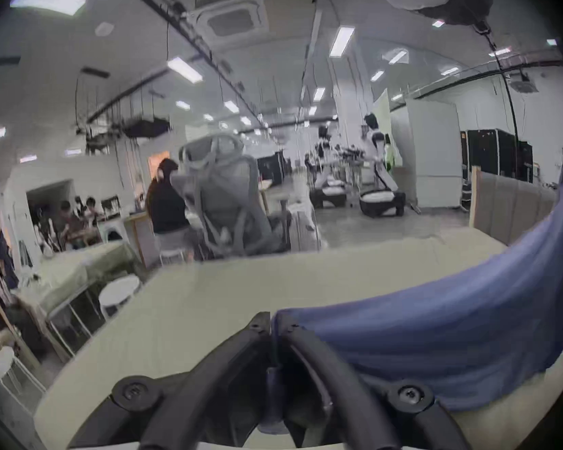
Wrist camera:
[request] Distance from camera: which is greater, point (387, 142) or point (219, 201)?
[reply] point (387, 142)
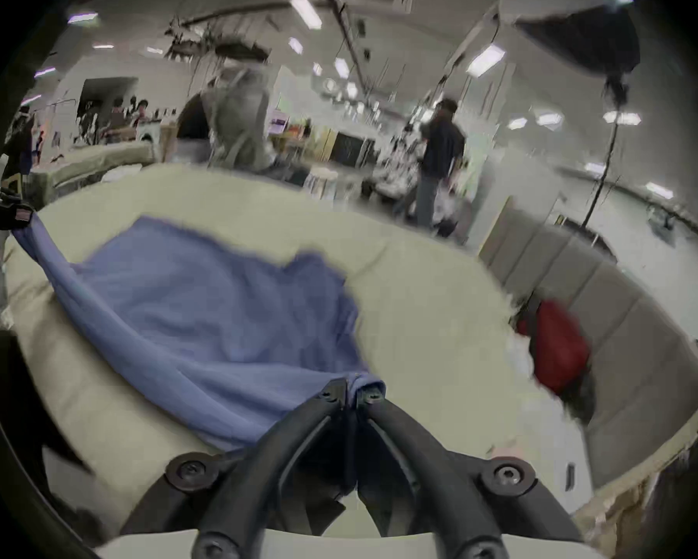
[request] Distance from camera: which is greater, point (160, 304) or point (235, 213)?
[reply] point (235, 213)
